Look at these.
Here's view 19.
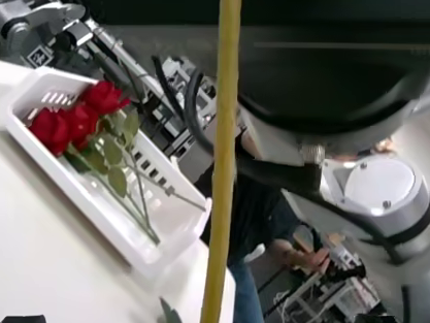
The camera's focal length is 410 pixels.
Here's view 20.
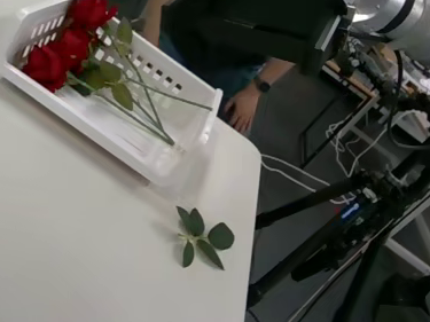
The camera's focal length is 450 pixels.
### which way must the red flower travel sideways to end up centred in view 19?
Right.

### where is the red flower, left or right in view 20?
Left.

